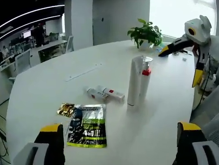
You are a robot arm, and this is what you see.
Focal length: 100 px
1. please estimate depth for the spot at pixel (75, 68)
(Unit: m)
0.619 metres
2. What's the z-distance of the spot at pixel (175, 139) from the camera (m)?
0.194 metres
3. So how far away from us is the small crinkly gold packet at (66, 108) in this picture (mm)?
327 millimetres
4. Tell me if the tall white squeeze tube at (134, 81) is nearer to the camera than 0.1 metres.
no
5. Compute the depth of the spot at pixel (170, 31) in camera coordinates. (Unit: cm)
175.3 centimetres
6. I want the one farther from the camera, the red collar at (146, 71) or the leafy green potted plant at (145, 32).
the leafy green potted plant
